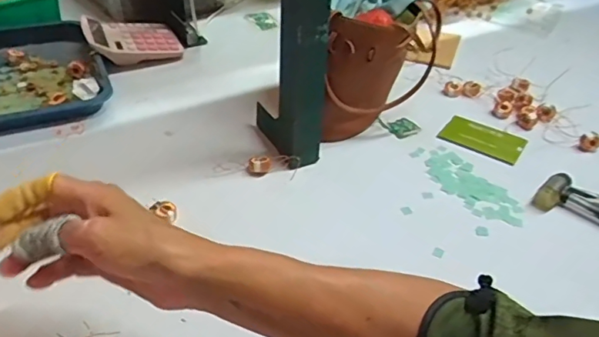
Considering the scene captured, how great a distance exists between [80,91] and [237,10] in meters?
0.416

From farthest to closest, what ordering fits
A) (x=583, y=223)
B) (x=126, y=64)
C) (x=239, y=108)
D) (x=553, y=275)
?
(x=126, y=64)
(x=239, y=108)
(x=583, y=223)
(x=553, y=275)

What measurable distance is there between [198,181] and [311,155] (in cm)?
14.1

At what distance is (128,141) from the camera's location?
649mm

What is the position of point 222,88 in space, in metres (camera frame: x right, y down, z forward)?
(-0.124, -0.128, 0.816)

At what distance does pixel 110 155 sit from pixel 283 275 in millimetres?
378

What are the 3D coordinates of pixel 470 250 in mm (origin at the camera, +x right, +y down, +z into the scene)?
(182, 88, 545)

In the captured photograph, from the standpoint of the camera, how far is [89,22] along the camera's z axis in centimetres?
83.5

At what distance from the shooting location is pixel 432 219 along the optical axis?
0.568 metres

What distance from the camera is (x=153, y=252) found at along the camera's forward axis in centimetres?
31.6

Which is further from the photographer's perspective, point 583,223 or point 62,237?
point 583,223

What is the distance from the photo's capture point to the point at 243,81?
0.822 meters

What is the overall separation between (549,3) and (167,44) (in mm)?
884

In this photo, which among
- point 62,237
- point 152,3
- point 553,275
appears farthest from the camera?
point 152,3

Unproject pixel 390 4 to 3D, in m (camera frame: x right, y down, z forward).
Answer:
(0.113, -0.204, 0.634)

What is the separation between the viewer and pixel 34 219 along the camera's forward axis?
0.357 m

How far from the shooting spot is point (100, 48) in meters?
0.780

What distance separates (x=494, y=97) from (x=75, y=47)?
2.208 ft

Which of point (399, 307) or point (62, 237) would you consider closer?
point (62, 237)

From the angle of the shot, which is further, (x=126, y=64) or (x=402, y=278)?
(x=126, y=64)

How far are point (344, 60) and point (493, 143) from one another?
0.804 feet

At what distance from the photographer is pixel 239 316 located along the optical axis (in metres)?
0.345

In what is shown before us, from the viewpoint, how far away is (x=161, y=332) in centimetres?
42.6
